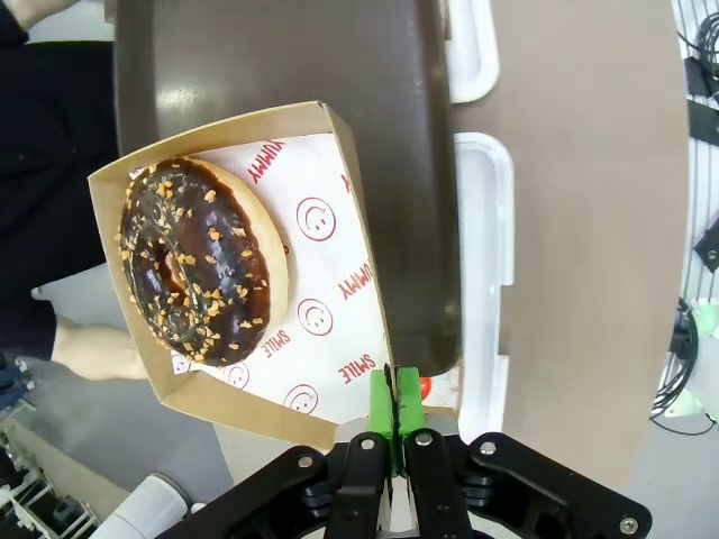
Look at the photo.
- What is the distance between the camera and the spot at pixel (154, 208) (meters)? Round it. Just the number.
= 0.15
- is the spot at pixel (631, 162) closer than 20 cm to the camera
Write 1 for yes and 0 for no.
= 0
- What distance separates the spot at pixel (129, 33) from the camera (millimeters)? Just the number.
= 269
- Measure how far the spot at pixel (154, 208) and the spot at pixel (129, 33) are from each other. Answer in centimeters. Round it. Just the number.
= 25
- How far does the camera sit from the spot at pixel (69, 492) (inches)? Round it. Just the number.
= 143
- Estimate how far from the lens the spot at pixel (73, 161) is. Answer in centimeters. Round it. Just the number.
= 47
